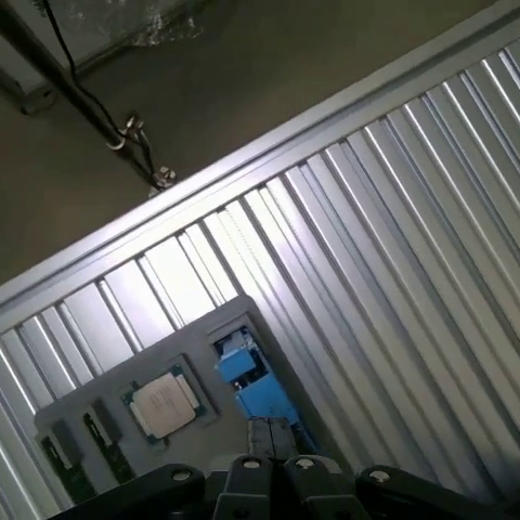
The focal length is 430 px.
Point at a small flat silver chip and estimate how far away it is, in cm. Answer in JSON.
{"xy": [163, 407], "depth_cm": 33.2}
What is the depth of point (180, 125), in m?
1.191
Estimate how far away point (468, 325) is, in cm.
35.3
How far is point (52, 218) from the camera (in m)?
1.193
